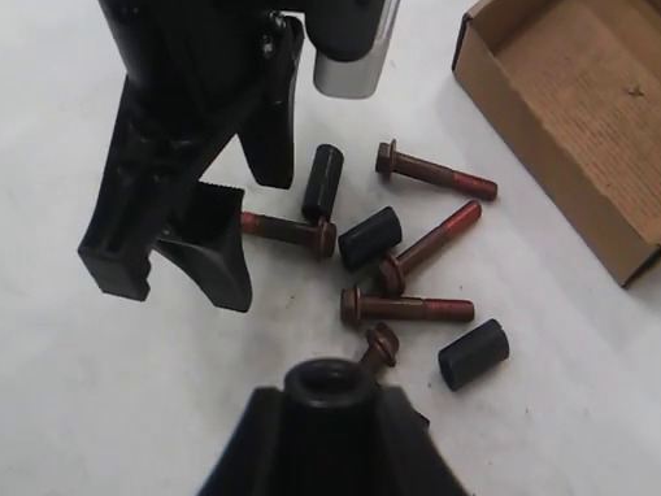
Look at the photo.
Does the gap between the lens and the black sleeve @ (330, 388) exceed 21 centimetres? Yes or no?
no

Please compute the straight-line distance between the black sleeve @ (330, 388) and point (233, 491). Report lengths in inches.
Around 1.1 inches.

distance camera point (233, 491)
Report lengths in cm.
The camera is 8.8 centimetres from point (233, 491).

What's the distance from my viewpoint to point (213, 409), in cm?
About 28.0 centimetres.

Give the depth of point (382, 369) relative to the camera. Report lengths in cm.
It's about 29.1 centimetres away.

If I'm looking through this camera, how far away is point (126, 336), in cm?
29.1 centimetres, roughly.

